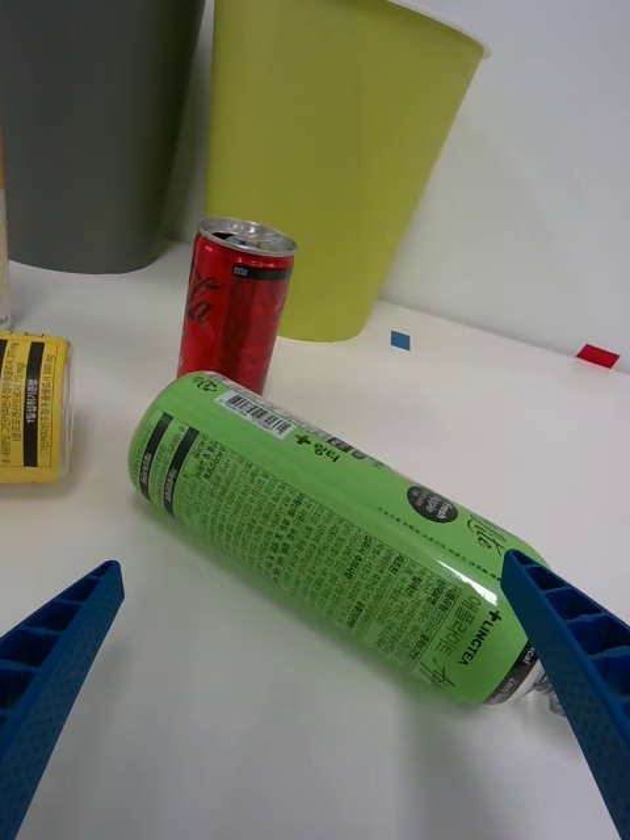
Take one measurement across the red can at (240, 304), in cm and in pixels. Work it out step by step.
True size ≈ 5.0 cm
Edge pixels: (188, 292), (281, 314)
Apparent size = sqrt((281 - 188)^2 + (314 - 292)^2) = 96 px
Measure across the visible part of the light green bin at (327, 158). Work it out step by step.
True size ≈ 17.0 cm
Edge pixels: (208, 164), (430, 174)
Apparent size = sqrt((430 - 208)^2 + (174 - 164)^2) = 222 px
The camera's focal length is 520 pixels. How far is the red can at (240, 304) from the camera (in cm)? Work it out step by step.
Distance = focal length * true size / apparent size = 520 * 5.0 / 96 = 27.1 cm
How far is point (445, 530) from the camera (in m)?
0.176
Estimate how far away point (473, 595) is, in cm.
16.3
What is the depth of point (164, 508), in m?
0.213
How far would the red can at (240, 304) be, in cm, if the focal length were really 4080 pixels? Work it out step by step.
Distance = focal length * true size / apparent size = 4080 * 5.0 / 96 = 212.5 cm
